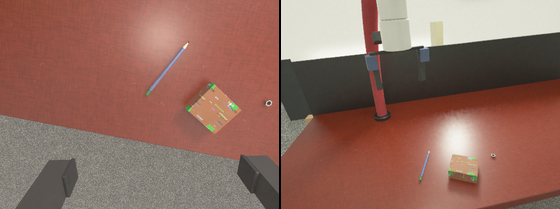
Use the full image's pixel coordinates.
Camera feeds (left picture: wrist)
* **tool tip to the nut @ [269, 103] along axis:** 0.30 meters
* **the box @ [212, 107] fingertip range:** 0.31 meters
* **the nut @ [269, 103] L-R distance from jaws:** right: 0.28 meters
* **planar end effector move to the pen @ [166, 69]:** right: 0.05 meters and up: 0.00 meters
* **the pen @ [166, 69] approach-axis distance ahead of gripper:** 0.30 meters
